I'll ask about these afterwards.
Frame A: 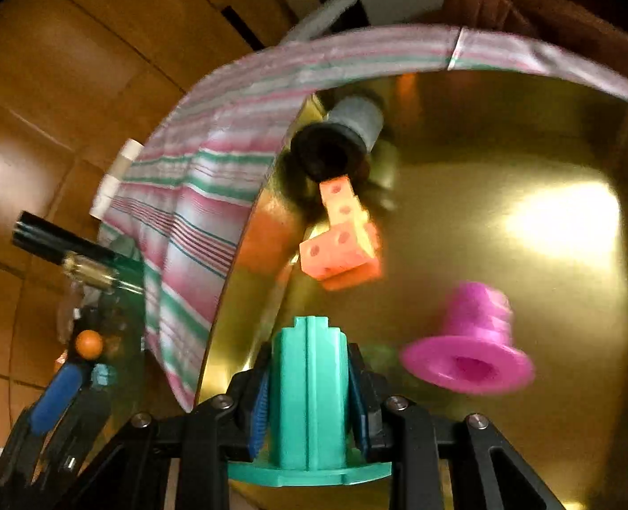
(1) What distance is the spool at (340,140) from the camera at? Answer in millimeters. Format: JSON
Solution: {"result_mm": 165}
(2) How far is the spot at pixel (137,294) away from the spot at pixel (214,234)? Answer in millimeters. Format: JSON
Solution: {"result_mm": 158}
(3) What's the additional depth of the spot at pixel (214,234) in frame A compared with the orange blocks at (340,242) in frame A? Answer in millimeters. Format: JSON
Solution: {"result_mm": 116}
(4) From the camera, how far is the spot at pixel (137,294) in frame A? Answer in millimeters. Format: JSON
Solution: {"result_mm": 309}
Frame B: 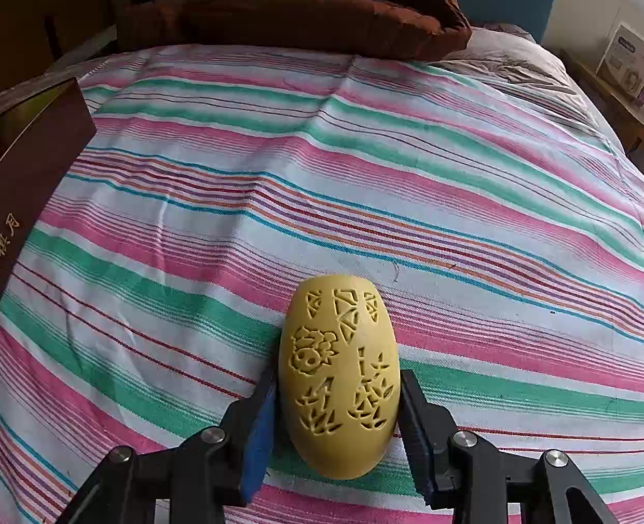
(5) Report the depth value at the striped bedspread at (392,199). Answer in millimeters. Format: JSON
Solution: {"result_mm": 175}
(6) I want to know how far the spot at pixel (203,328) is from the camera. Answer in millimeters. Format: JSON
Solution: {"result_mm": 126}
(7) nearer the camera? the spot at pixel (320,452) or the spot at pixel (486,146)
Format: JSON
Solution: {"result": "spot at pixel (320,452)"}
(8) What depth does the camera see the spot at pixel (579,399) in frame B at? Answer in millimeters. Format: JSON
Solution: {"result_mm": 114}
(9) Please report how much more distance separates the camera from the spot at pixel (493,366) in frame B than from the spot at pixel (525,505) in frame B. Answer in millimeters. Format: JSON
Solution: {"result_mm": 71}
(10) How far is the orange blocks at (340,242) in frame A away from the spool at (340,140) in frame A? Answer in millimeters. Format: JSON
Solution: {"result_mm": 69}
